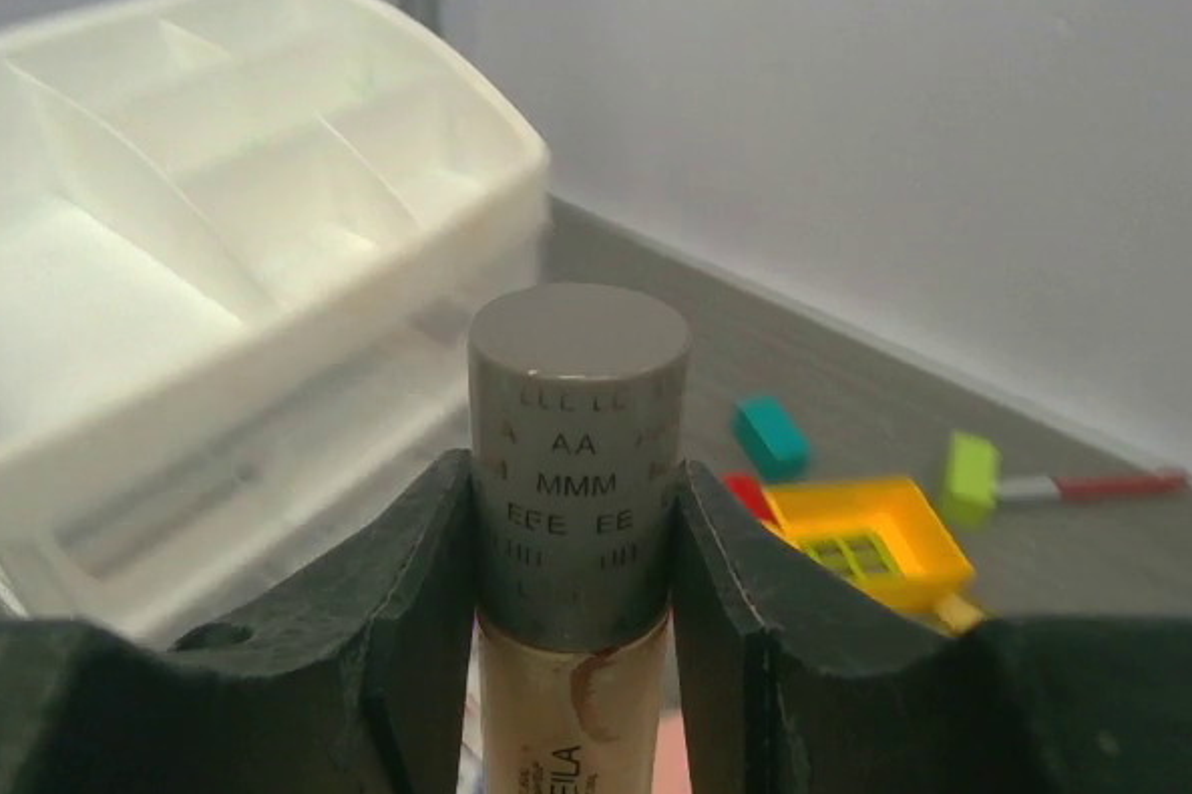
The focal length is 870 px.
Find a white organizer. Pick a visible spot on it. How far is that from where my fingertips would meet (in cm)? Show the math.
Where the fingertips would meet: pixel (572, 480), depth ~ 14.9 cm
White organizer: pixel (141, 224), depth ~ 31.6 cm
Forward = object depth - fingertip depth = 31.6 - 14.9 = 16.7 cm
Right of the fingertips ~ -16.1 cm
Down from the fingertips ~ -7.3 cm
Straight-line distance = sqrt(forward**2 + right**2 + down**2) = sqrt(16.7**2 + (-16.1)**2 + (-7.3)**2) = 24.3 cm
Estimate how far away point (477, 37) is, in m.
0.74
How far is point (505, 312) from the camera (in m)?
0.12
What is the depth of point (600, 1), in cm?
65.3
